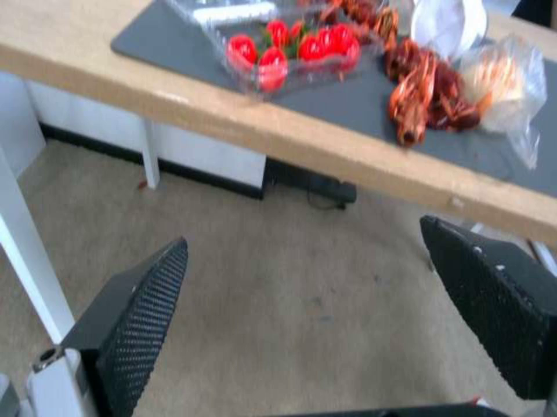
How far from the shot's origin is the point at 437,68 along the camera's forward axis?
342 mm

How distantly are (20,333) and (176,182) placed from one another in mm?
578

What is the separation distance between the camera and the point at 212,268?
0.960m

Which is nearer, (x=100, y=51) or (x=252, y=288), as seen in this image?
(x=100, y=51)

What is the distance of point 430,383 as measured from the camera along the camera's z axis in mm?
909

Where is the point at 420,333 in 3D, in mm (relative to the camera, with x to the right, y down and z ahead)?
(503, 322, 1007)

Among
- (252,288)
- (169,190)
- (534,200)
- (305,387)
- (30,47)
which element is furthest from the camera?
(169,190)

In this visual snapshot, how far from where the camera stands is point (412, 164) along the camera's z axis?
262 millimetres

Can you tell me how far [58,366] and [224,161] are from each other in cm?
105.8

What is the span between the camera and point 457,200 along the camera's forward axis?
0.838 feet

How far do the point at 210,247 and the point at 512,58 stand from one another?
0.886 metres

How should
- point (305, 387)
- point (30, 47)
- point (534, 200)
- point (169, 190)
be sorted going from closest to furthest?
point (30, 47) < point (534, 200) < point (305, 387) < point (169, 190)

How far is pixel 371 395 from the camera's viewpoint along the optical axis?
33.47 inches

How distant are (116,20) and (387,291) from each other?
104.2 cm

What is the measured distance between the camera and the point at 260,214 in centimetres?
113.5

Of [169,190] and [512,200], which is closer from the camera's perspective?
[512,200]

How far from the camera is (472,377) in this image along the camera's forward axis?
95.3 centimetres

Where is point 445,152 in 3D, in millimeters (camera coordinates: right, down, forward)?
(168, -47, 284)

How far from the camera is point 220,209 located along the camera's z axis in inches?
43.35

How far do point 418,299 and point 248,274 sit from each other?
65.8 centimetres

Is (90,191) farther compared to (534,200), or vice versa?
(90,191)

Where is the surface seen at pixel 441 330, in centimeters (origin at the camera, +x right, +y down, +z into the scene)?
(59.5, 32.2, 103.2)

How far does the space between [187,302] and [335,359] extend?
0.483m
